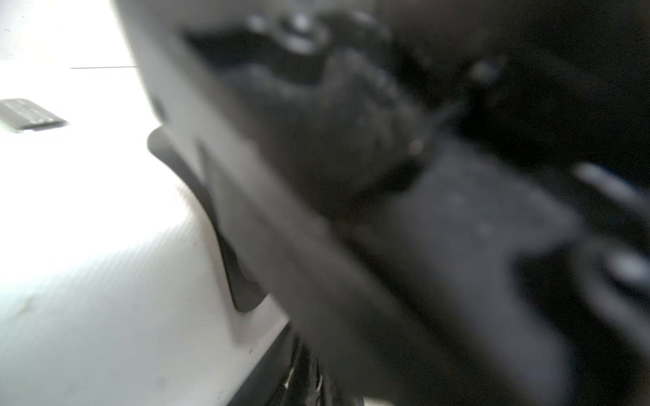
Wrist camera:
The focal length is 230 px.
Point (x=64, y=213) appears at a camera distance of 5.2 cm.
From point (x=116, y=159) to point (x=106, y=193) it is 1.1 cm.
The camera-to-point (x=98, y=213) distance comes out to 5.5 cm.
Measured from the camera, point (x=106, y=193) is 5.8 cm away.
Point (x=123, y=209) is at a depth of 5.8 cm.
